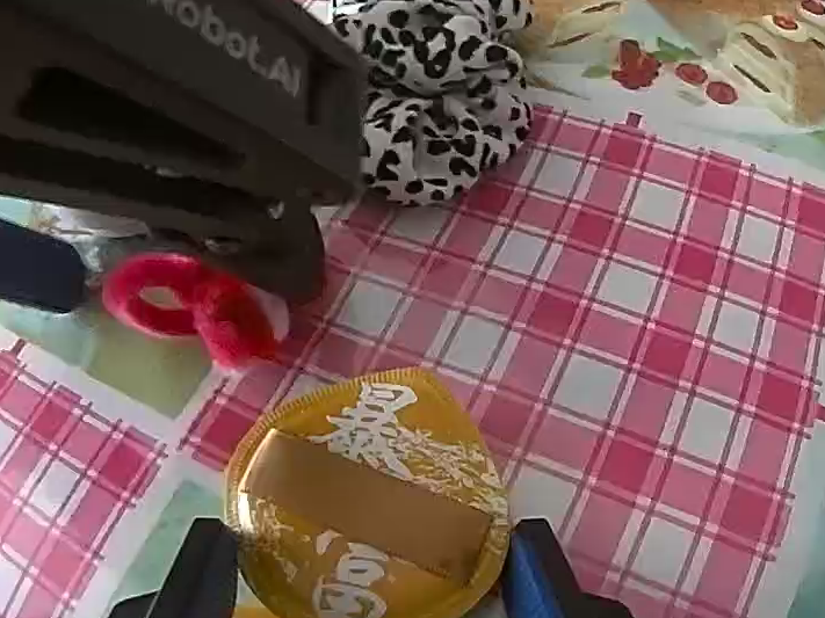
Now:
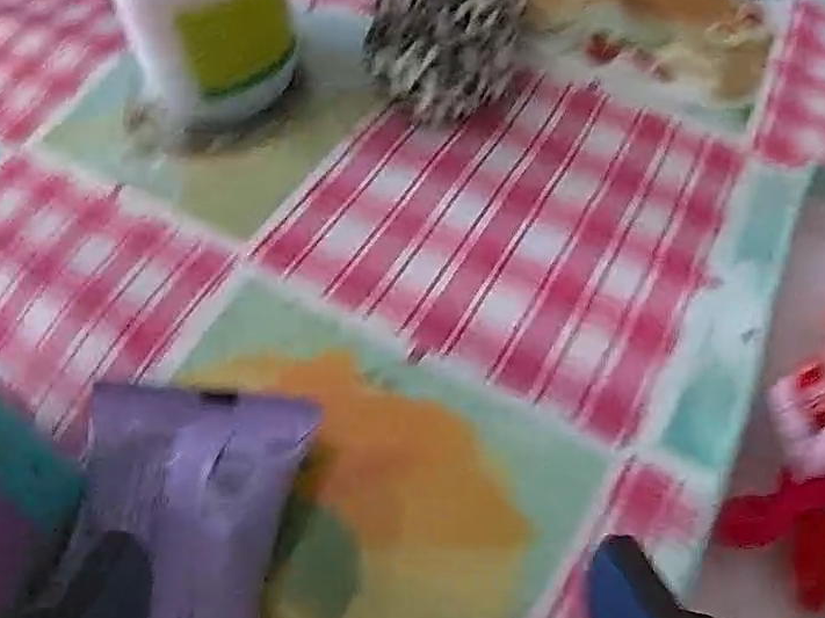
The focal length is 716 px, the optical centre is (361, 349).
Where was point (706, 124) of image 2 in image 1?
[787, 162]
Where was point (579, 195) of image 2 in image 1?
[634, 296]
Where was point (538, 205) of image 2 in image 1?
[579, 319]
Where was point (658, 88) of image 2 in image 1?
[718, 115]
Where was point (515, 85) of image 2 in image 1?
[527, 133]
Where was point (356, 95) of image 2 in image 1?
hidden
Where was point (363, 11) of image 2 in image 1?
hidden
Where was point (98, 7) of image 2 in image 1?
hidden
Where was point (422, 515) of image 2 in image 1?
out of view
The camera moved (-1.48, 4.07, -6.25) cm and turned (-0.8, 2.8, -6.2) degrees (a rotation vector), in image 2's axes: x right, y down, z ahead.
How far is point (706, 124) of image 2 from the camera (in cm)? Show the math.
In image 1: (787, 162)
Lens distortion: too large to triangulate
Estimated depth ≈ 22.2 cm
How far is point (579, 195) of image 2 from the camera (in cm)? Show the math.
In image 1: (634, 296)
Lens distortion: too large to triangulate
Estimated depth ≈ 21.2 cm
